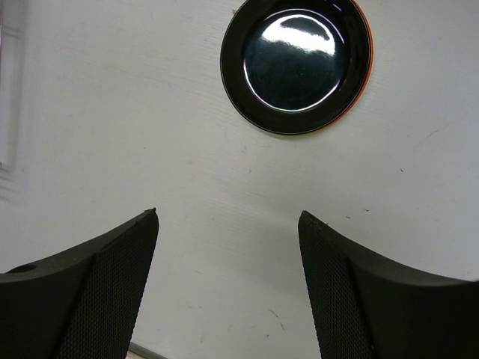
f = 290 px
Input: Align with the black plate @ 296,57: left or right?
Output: right
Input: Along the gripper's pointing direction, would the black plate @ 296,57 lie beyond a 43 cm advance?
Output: no
